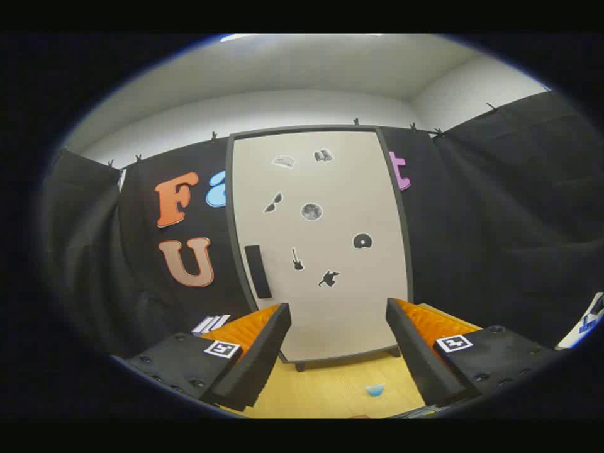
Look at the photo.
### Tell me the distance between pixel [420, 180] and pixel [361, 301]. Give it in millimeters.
989 mm.

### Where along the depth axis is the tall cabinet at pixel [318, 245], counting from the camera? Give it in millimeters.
424 mm.

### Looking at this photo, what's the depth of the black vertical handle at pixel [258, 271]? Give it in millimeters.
402 mm.

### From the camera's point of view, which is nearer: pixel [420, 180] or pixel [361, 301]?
Pixel [361, 301].

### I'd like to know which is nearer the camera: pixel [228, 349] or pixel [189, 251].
Pixel [228, 349].

